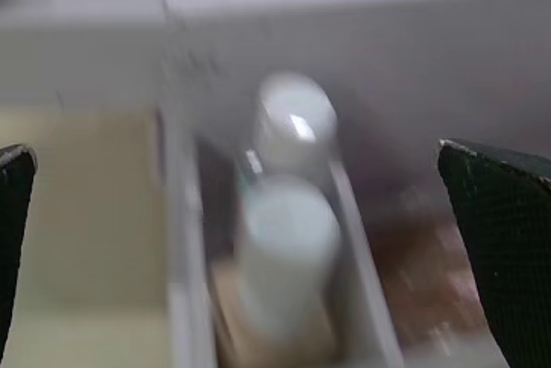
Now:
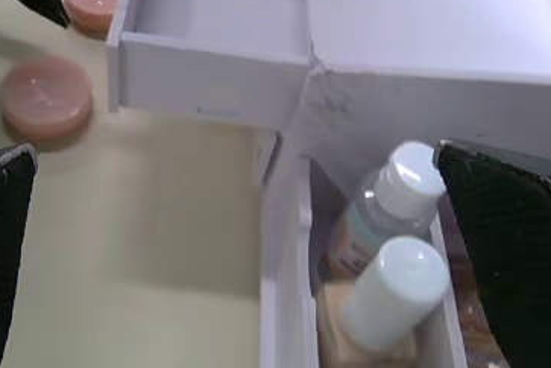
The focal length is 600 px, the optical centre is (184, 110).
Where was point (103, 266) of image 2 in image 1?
out of view
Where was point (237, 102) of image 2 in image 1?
[100, 83]
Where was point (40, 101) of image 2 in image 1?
out of view
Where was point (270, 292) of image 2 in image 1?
[181, 301]
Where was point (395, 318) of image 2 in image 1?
[287, 292]
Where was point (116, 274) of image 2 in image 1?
hidden
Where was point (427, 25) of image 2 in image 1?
out of view
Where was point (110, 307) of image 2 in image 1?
out of view
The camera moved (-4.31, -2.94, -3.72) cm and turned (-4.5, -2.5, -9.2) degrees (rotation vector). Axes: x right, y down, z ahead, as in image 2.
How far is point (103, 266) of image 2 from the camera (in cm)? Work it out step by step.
Same point in image 1: out of view, so can't triangulate
Depth ≈ 29.1 cm
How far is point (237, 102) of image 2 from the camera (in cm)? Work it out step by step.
Same point in image 1: (100, 83)
Lens distortion: small
Corrected for the turn = (100, 83) rotated by (4.5, 2.5, 9.2) degrees = (135, 25)
Disparity in x = 135 - 237 = -102 px
Pixels from centre = 135 - 184 = -49 px
Depth = (focal length × move right - pixels from centre × move ahead) / disparity = (600 × (-4.31) - (-49) × (-3.72)) / (-102) = (-2586 - 182.28) / (-102) = -2768.28 / (-102) = 27.1 cm
